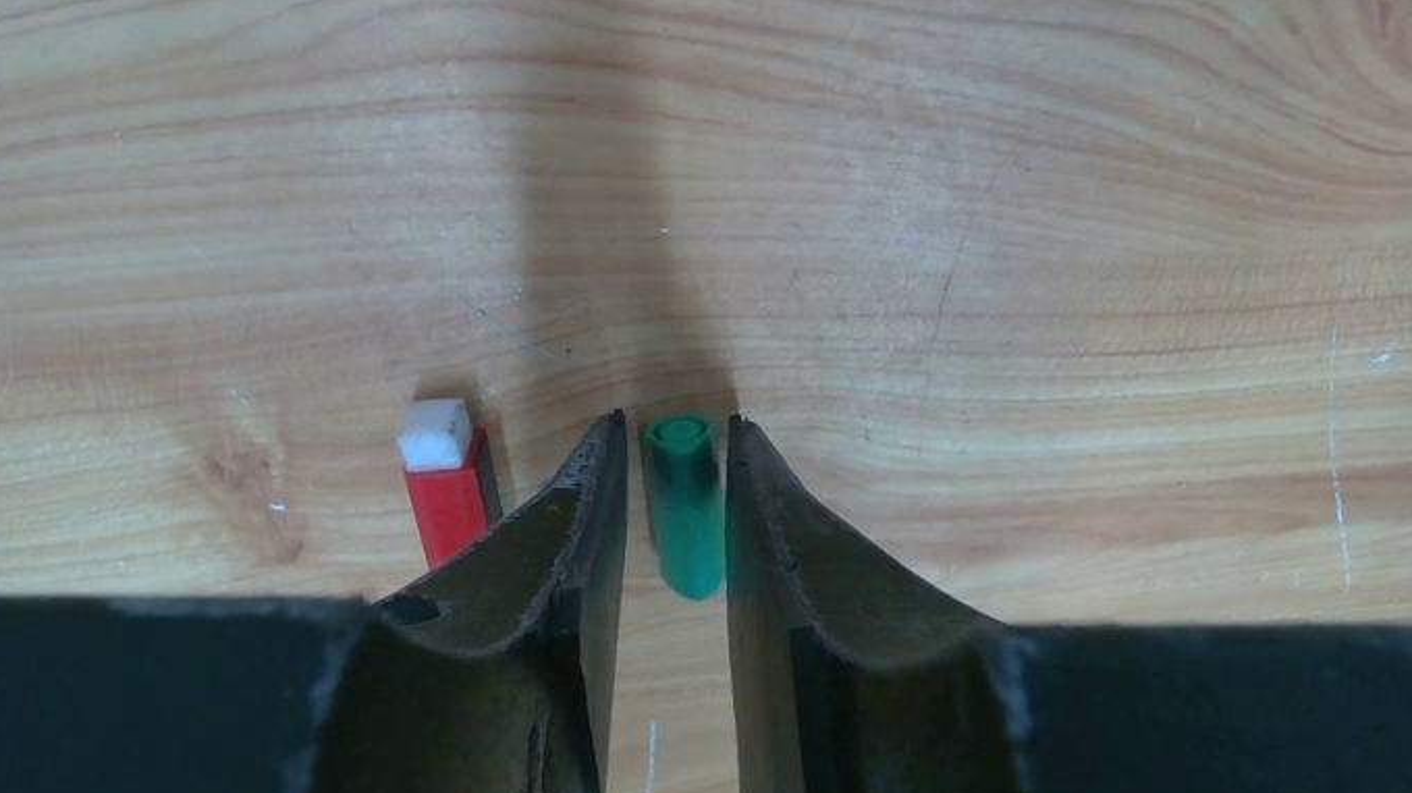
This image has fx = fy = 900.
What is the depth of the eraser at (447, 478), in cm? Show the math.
True size ≈ 1.3 cm
Endpoints: (408, 487), (491, 469)
Size in pixels = √((491 - 408)² + (487 - 469)²) = 85 px
Distance = focal length · true size / size in pixels = 900 · 1.3 / 85 = 13.8 cm
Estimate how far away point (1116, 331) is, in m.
0.151
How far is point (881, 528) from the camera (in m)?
0.165
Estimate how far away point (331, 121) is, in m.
0.130
